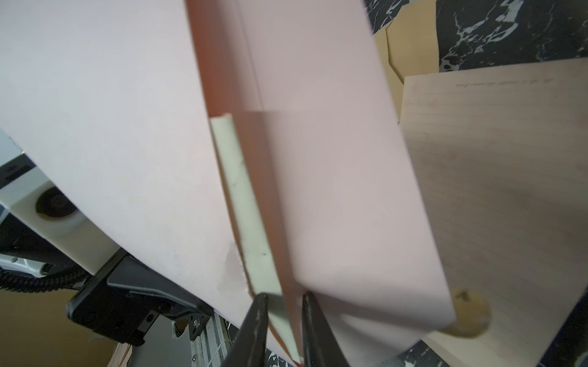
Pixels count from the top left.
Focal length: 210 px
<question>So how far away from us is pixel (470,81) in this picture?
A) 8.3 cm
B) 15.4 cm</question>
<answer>B)</answer>
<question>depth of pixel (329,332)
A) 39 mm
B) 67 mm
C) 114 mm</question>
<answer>B)</answer>
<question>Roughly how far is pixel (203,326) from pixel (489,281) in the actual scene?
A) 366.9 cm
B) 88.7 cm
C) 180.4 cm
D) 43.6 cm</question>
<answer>D)</answer>
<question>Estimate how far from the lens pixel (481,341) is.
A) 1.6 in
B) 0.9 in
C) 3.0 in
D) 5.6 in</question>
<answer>D)</answer>
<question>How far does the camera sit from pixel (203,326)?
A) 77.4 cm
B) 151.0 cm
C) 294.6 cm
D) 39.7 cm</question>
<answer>D)</answer>
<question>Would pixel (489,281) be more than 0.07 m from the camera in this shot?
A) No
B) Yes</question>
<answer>B)</answer>
